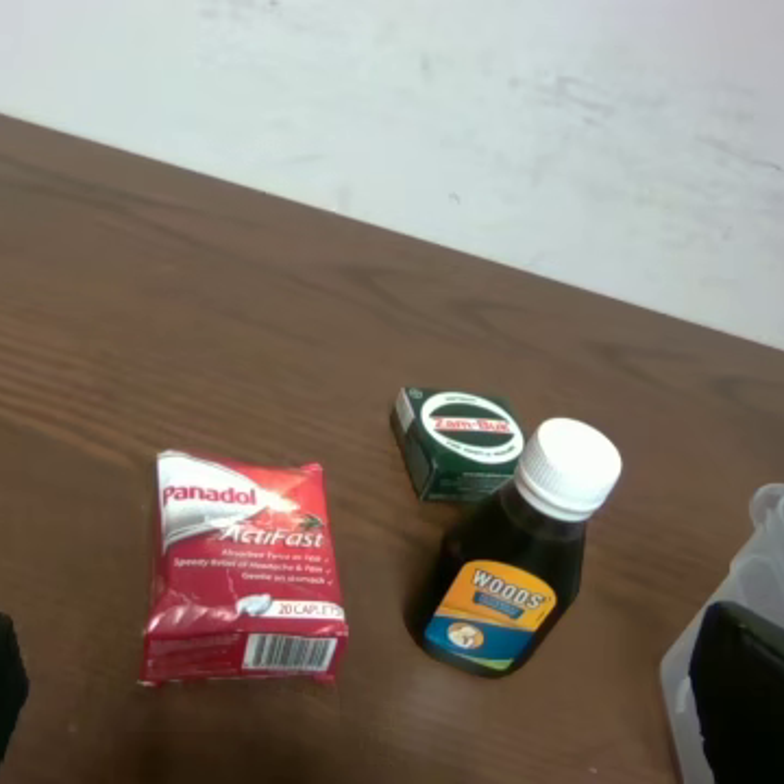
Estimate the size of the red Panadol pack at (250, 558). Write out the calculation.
True size ≈ 8.0 cm
Opposite edges: (243, 676), (257, 467)
Size in pixels = sqrt((257 - 243)^2 + (676 - 467)^2) = 209 px
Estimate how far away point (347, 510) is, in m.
0.337
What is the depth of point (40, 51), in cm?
59.0
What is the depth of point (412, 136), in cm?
57.6
